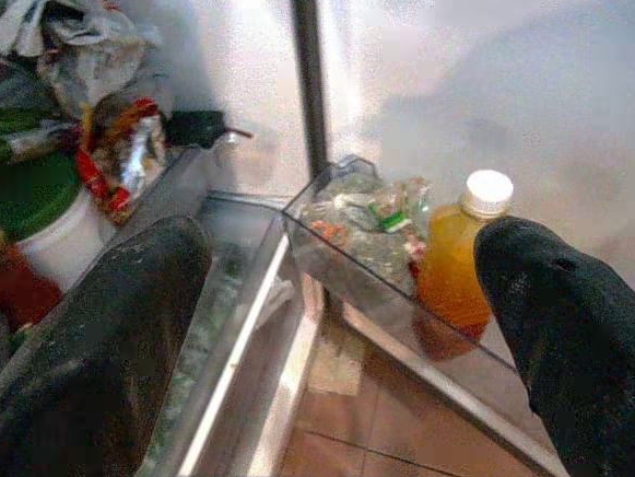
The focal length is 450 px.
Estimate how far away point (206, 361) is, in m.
0.466
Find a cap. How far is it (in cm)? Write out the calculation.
Location: (485, 197)
Endpoints: (479, 217), (495, 171)
Size in the image = √((495 − 479)² + (217 − 171)²) = 49 px
Real size ≈ 3.1 cm
Distance = focal length × real size ÷ size in the image = 450 × 3.1 ÷ 49 = 28.5 cm
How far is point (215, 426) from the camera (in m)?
0.432
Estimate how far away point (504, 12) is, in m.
0.315
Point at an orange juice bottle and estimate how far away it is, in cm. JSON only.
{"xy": [449, 292], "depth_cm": 31.4}
